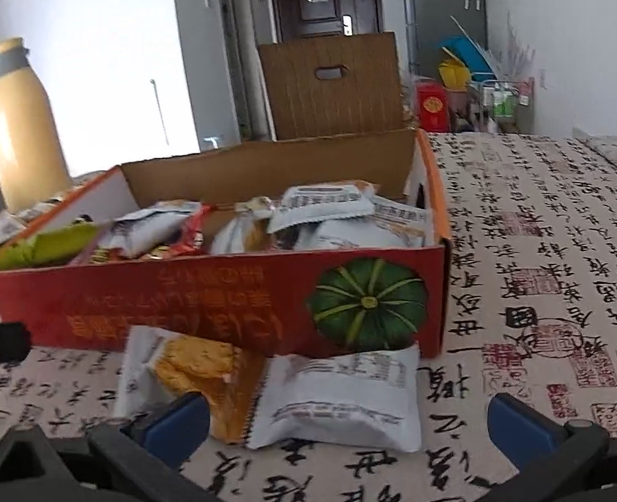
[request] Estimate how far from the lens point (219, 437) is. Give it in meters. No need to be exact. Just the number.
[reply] 0.2
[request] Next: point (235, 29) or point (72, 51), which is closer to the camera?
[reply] point (72, 51)
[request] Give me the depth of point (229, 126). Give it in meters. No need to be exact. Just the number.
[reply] 3.3
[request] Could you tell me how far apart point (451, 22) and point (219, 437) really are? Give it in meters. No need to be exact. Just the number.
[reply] 3.1
